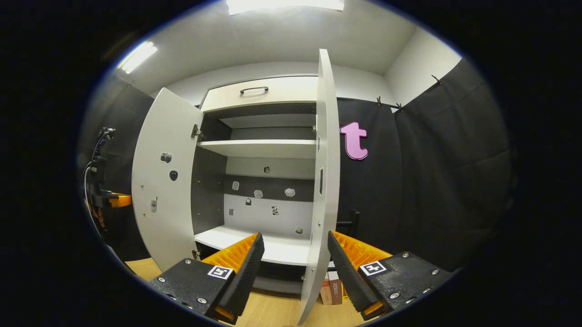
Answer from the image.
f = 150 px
**What distance separates the surface at (295, 114) from the camera, in centimetres? Answer in JSON.**
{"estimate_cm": 55.0}

**Checking: how far is the surface at (209, 264) from the surface at (238, 88), in centimetres? Answer in JSON.**
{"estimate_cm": 66.9}

**Need to know how much deeper the surface at (375, 164) is than the surface at (371, 260). (in centimetres) Answer in JSON.**
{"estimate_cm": 70.6}

**Distance of the surface at (238, 88) from the lens, in centimetres? Answer in JSON.**
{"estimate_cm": 51.5}

**What's the depth of the surface at (204, 222) in this frame, in centimetres? Answer in JSON.**
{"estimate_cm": 56.0}

**which is nearer, the surface at (184, 121) or the surface at (209, 264)
Answer in JSON.**
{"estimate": "surface at (209, 264)"}

